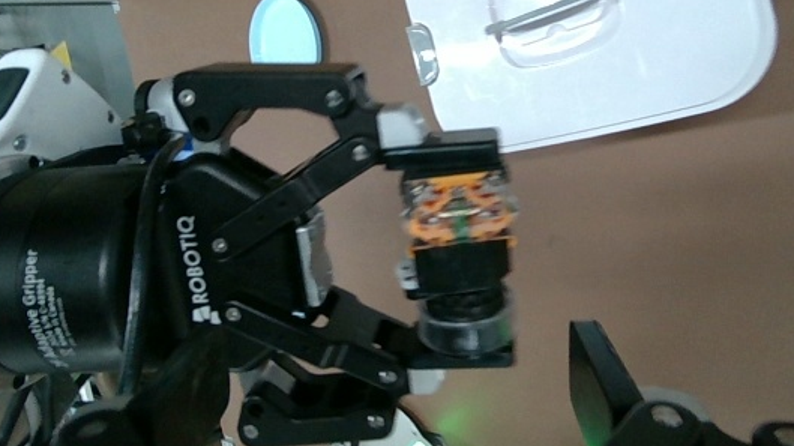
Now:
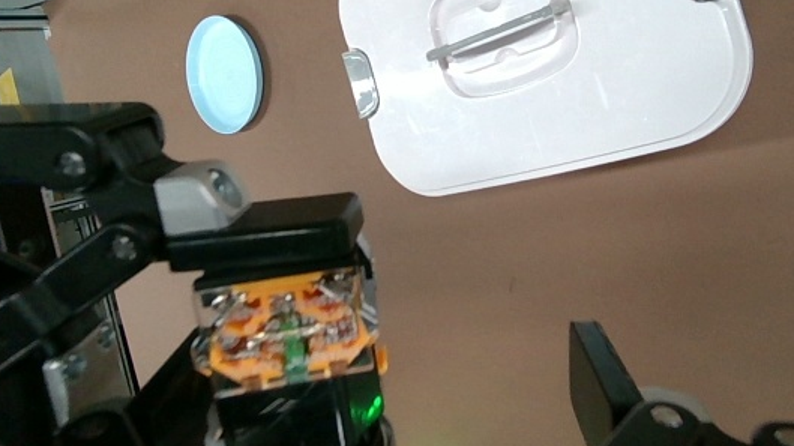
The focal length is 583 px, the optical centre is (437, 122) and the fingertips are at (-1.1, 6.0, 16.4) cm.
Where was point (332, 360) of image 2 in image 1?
[486, 231]
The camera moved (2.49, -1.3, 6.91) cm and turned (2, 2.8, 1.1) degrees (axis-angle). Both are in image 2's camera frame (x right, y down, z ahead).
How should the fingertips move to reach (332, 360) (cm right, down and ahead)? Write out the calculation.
Same point in image 1: (486, 231)
Lens distortion: small
With the camera's turn undone = (486, 231) rotated by (-2, -2.8, -1.1) degrees = (460, 251)
Shift in x = 460 − 332 = 128 px
Pixels from centre = 460 − 437 = 23 px
Depth = (focal length × move right − pixels from centre × move ahead) ÷ shift = (583 × 2.49 − 23 × 6.91) ÷ 128 = (1451.67 − 158.93) ÷ 128 = 1292.74 ÷ 128 = 10.1 cm
Right of the camera = (x − centre x) × depth ÷ focal length = (332 − 437) × 10.1 ÷ 583 = -1.8 cm
Down from the camera = (y − centre y) × depth ÷ focal length = (360 − 122) × 10.1 ÷ 583 = 4.1 cm
Offset = (right, down, depth) − fingertips = (-1.8, 4.1, 10.1) − (-1.1, 6.0, 16.4) = (-0.7, -1.9, -6.3) cm
Would closing now pinch that exact spot? no
